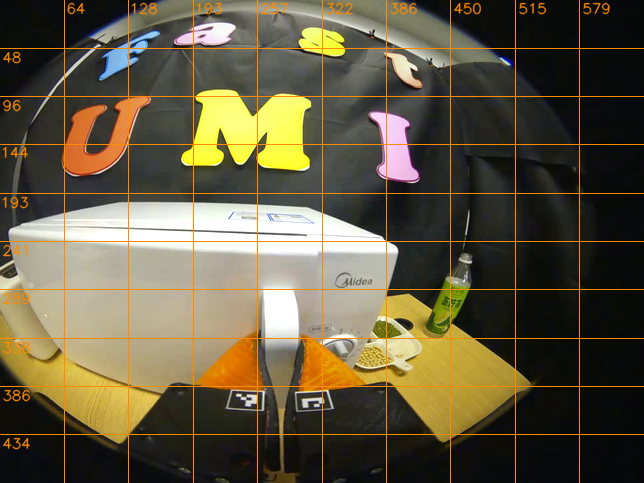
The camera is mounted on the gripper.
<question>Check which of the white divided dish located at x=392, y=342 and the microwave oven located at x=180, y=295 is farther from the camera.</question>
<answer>The white divided dish, it's more distant.</answer>
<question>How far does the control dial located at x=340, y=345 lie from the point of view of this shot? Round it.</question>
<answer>About 15 cm.</answer>
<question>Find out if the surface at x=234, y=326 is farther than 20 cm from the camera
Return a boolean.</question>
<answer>false</answer>
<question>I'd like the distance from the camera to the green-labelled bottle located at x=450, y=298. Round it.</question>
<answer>I'd estimate 35 cm.</answer>
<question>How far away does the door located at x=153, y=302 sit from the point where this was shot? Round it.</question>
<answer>Roughly 11 cm.</answer>
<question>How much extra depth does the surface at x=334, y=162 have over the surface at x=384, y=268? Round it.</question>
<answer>Looks like 44 cm.</answer>
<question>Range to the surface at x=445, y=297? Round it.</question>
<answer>It's about 36 cm away.</answer>
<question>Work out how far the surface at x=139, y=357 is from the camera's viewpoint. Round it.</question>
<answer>Maybe 11 cm.</answer>
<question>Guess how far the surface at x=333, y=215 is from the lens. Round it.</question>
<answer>The depth is 62 cm.</answer>
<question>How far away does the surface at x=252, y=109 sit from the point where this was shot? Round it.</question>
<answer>48 cm, roughly.</answer>
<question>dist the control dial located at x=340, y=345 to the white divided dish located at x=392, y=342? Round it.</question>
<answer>That's roughly 26 cm.</answer>
